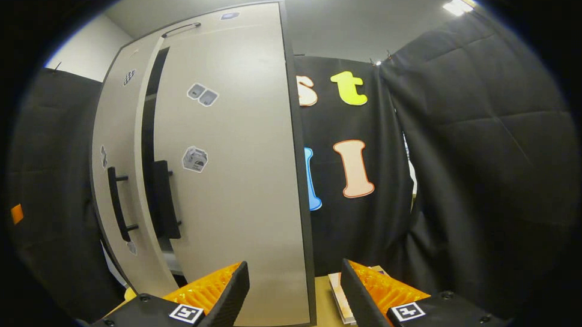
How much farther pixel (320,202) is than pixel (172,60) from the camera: 50.2 cm.
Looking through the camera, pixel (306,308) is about 29.7 cm away.
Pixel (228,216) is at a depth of 28.4 cm.
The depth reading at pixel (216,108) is 28.6 cm.
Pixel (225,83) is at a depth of 29.0 cm.
